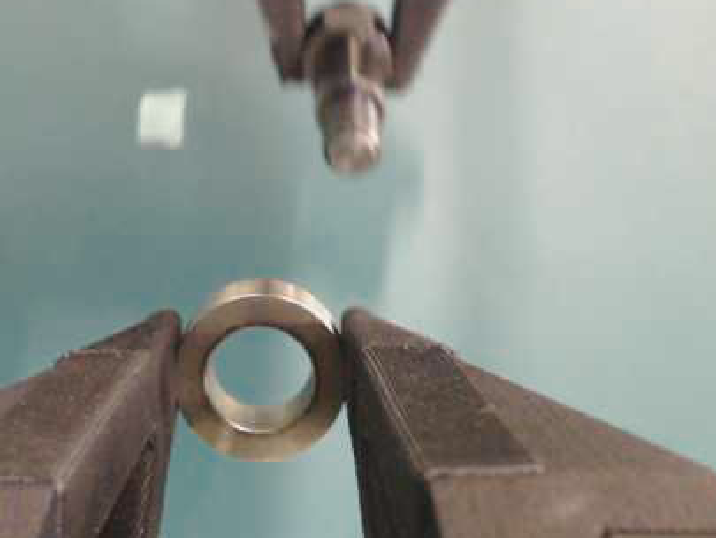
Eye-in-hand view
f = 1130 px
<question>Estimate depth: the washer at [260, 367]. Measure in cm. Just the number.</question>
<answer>27.3</answer>
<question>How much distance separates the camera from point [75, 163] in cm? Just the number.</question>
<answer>29.1</answer>
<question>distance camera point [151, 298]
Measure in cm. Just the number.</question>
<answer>27.7</answer>
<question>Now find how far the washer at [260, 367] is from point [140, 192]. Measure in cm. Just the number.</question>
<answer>5.8</answer>
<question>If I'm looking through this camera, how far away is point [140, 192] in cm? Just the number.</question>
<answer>29.1</answer>
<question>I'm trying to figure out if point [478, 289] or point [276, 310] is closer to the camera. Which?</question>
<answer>point [276, 310]</answer>
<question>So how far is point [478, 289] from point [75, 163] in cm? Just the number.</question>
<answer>11.1</answer>
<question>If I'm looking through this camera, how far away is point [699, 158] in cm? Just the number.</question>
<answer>33.5</answer>
